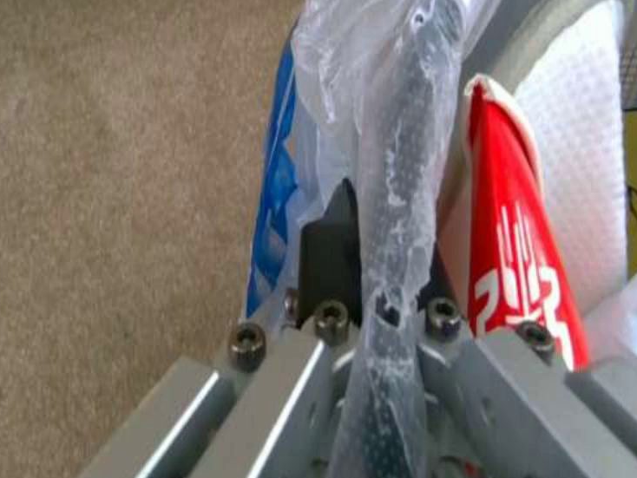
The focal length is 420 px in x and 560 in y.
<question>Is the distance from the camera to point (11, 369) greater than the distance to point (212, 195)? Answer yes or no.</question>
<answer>no</answer>
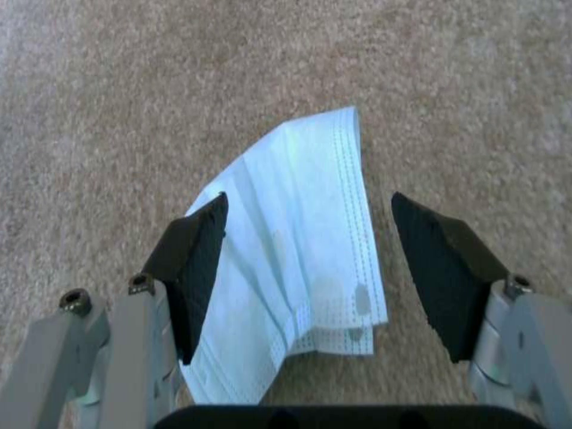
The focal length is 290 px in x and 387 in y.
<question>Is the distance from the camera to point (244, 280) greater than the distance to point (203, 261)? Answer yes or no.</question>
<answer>yes</answer>
